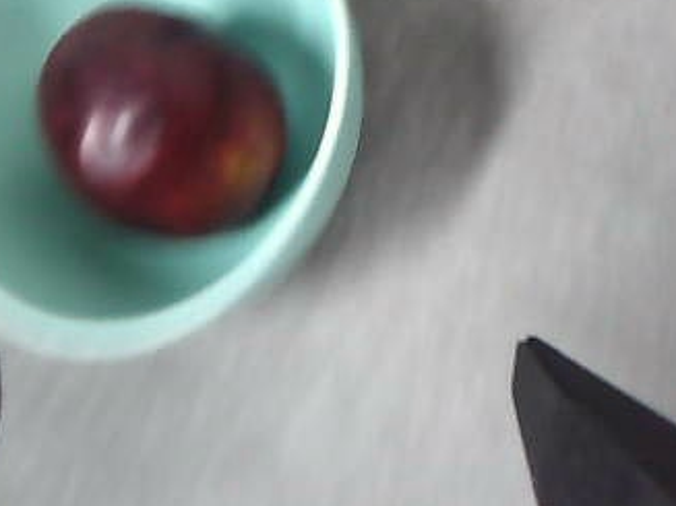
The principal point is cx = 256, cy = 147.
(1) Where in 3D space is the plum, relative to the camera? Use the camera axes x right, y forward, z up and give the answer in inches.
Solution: -0.8, 8.5, 0.2
